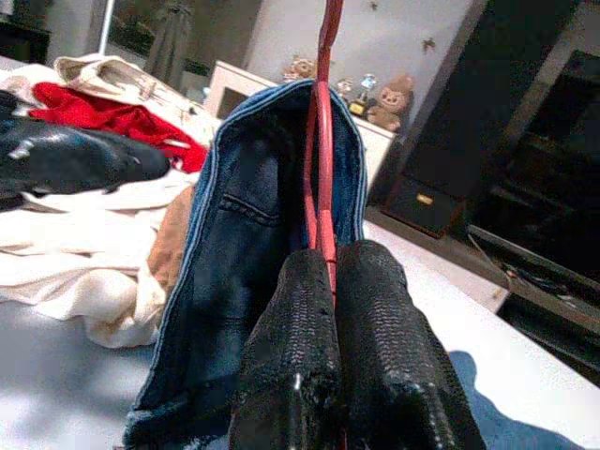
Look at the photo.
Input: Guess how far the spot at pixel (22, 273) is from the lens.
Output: 12 in.
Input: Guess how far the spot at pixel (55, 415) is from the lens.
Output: 9 in.
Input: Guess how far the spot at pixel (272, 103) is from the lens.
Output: 6 in.
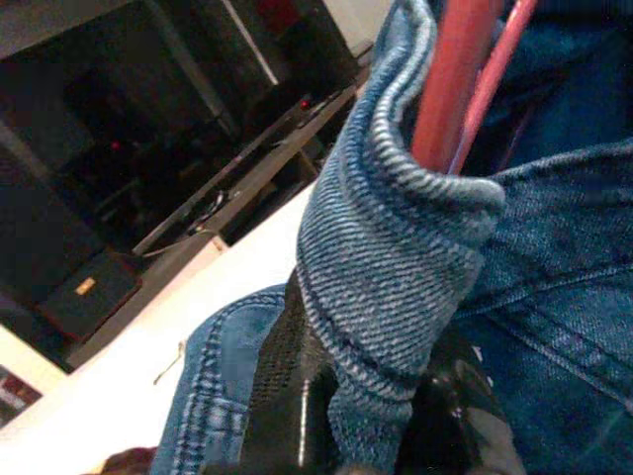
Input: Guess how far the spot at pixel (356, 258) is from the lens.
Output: 2 in.
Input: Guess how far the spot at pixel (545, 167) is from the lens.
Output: 4 in.
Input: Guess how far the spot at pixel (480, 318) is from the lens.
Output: 4 in.
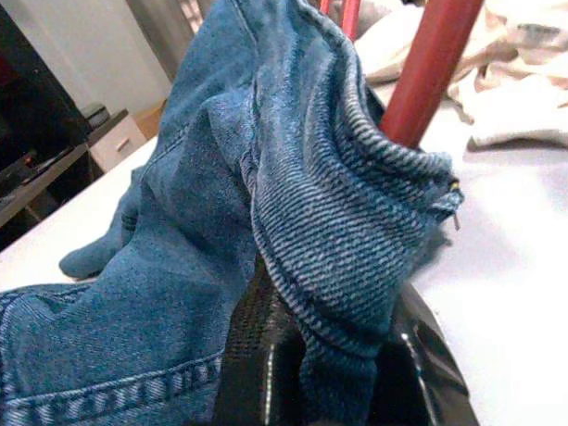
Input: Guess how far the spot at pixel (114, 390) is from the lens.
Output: 3 in.
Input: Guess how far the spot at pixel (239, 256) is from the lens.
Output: 5 in.
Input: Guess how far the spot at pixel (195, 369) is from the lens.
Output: 4 in.
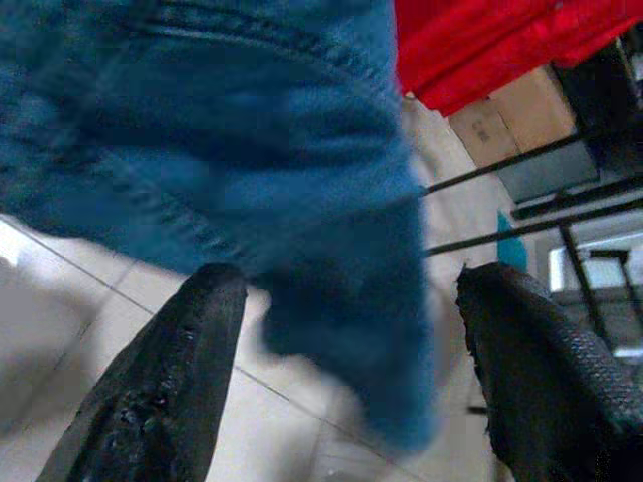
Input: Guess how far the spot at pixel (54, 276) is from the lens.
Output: 26 in.
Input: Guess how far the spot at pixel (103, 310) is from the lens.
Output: 28 in.
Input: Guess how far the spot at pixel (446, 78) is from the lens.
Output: 43 in.
